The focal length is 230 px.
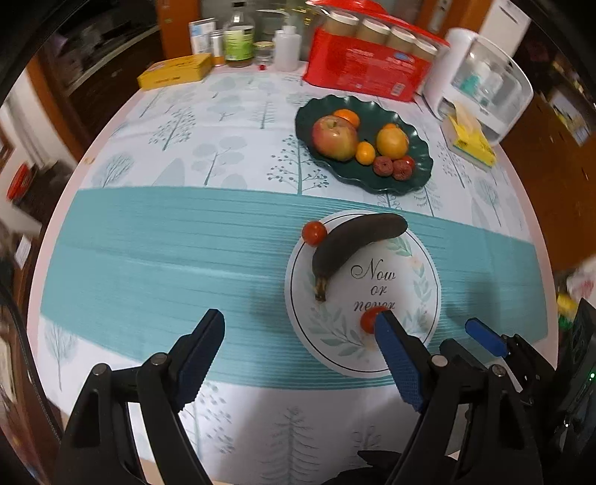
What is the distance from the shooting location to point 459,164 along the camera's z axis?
1.252 feet

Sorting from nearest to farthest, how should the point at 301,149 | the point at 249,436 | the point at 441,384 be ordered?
1. the point at 441,384
2. the point at 249,436
3. the point at 301,149

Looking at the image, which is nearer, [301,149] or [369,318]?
[369,318]

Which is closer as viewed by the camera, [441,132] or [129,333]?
[129,333]

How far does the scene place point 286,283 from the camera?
0.248m

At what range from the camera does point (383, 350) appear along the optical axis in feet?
0.327

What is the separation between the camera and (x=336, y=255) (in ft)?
0.782

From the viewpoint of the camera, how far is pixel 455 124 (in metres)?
0.367

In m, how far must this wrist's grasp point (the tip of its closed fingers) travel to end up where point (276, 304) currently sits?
0.111

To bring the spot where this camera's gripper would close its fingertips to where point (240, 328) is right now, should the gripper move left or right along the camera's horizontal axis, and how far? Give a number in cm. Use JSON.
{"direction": "left", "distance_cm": 5.8}

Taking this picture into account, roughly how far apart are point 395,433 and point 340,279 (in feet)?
0.677

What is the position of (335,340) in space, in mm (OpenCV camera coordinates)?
(41, 92, 230)

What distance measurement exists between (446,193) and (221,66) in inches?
24.80

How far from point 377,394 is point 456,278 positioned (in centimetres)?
19.7

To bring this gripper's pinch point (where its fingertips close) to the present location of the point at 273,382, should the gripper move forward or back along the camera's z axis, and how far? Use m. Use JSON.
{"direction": "forward", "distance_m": 0.076}

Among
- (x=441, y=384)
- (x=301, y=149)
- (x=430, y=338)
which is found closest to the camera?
(x=441, y=384)

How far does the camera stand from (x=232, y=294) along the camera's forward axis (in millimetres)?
236

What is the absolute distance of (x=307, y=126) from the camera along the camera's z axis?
32.9cm

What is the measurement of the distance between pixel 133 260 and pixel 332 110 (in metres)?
0.409

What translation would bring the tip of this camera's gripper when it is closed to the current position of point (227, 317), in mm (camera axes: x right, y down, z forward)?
(-72, 33, 96)

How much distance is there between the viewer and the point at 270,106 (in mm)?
371

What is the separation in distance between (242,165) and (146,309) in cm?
22.9

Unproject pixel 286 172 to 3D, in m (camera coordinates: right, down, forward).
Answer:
(-0.014, -0.113, 0.307)

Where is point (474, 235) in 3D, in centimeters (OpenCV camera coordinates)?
(31.0, -3.0, 31.0)

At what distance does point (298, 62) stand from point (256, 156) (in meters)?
0.437

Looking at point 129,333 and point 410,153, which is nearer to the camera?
point 129,333

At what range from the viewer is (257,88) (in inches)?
15.59
